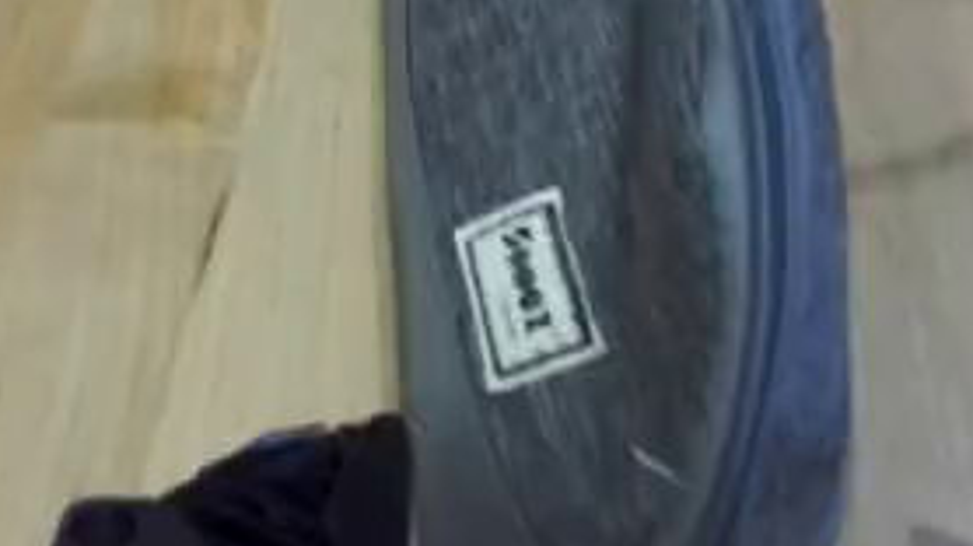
Prompt: What's the distance to the bag at pixel column 617, row 204 from the camera position? Report lengths in centimetres.
Response: 19.1 cm.

Prompt: Okay, and how long is the little white label at pixel column 540, row 337? Report lengths in centimetres.
Response: 2.9 cm.

Prompt: depth from camera for the little white label at pixel column 540, row 337
Report lengths in centimetres.
Response: 20.7 cm.

